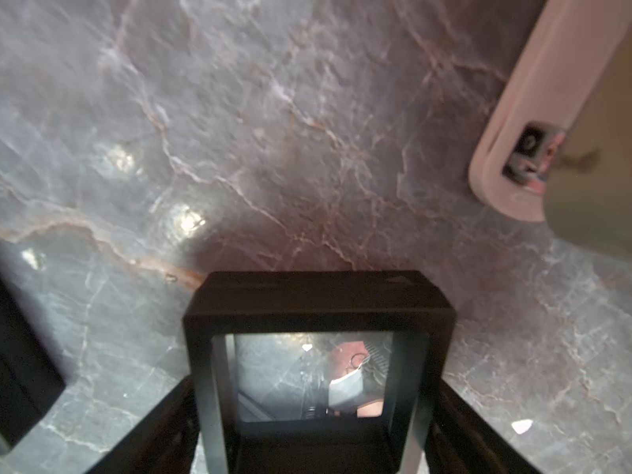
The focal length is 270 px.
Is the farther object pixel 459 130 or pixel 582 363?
pixel 582 363

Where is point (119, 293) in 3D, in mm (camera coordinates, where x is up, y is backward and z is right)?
(-17, -82, -61)

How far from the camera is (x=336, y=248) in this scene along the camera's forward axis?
8.2 cm

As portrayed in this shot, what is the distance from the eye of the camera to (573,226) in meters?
0.049

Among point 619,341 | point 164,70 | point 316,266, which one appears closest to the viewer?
point 164,70

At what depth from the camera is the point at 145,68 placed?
2.44 inches

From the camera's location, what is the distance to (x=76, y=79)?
0.202 ft

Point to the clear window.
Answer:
(317,369)

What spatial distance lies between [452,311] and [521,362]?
0.218 ft

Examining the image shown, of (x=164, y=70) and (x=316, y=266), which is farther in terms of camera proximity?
(x=316, y=266)

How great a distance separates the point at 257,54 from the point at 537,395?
6.14 inches

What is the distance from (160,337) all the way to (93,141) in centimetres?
5.9

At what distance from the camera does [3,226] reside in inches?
2.84

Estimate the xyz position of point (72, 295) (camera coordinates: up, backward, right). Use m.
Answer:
(-0.017, -0.081, -0.076)

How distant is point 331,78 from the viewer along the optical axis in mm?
66

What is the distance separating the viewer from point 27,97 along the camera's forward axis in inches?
2.45

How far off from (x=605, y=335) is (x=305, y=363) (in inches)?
4.52

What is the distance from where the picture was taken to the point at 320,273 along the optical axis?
0.270 feet
